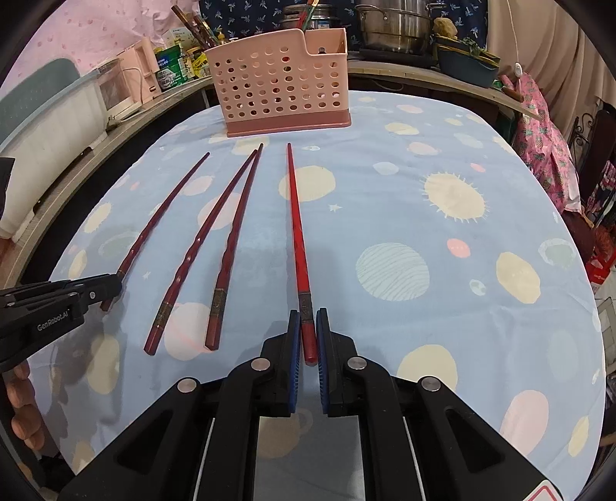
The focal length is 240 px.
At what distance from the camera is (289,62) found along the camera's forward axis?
220mm

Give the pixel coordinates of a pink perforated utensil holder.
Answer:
(283, 81)

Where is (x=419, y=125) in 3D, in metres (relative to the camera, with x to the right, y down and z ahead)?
(0.160, -0.195, 0.283)

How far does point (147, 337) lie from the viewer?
13.7cm

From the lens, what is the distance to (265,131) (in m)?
0.302

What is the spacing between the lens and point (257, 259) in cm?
16.8

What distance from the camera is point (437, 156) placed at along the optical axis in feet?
0.746

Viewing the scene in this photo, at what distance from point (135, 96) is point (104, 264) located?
0.710 meters

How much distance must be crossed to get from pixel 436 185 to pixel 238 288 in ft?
0.637

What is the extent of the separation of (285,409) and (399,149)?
0.885ft

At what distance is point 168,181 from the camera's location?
0.260 meters

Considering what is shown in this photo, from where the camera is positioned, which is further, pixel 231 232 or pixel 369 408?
pixel 231 232

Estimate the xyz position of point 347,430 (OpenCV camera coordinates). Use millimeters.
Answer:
(19, 87, 97)

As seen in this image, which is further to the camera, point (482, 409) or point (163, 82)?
point (163, 82)

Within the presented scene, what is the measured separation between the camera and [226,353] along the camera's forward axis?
12.9 centimetres

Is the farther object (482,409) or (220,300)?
(220,300)

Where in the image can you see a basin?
(468, 64)

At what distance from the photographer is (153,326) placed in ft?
0.456

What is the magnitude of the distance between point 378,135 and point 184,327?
0.958 feet
